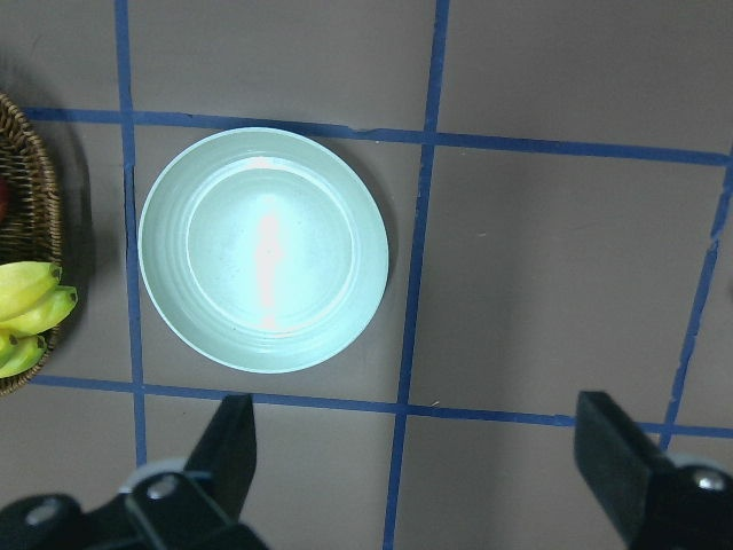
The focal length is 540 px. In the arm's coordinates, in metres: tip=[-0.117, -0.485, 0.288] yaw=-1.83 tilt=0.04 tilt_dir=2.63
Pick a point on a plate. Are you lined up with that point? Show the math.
Plate: at (263, 235)
Going straight down, the gripper lands at: (401, 236)
Offset right in the image ≈ -0.110 m
Offset up in the image ≈ 0.003 m
Image right, in the arm's axes = (cos(yaw), sin(yaw)) = (cos(-1.83), sin(-1.83)) = (-0.256, -0.967)
Image up, in the arm's axes = (-sin(yaw), cos(yaw)) = (0.967, -0.256)
Move = offset right × image right + offset up × image up = -0.110 × (-0.256, -0.967) + 0.003 × (0.967, -0.256) = (0.031, 0.106) m
New position = tip + move = (-0.117, -0.485) + (0.031, 0.106) = (-0.086, -0.379) m
Distance to move = √(0.031² + 0.106²) = 0.110 m
Lined up (within 0.02 m)? 0.110 ≥ 0.02, so no
